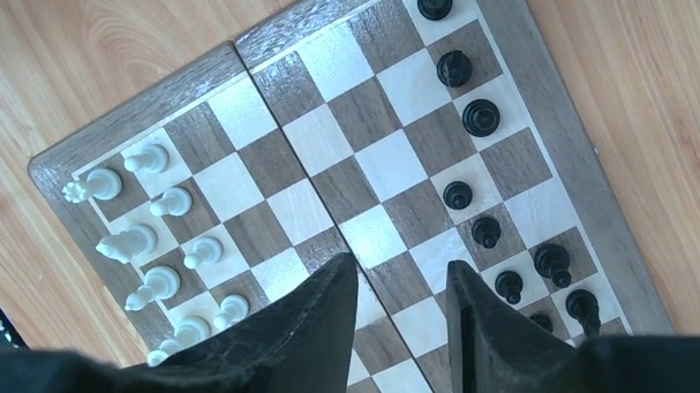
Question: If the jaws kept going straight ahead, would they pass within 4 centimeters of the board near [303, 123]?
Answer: No.

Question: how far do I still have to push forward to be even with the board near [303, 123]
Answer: About 12.3 centimeters.

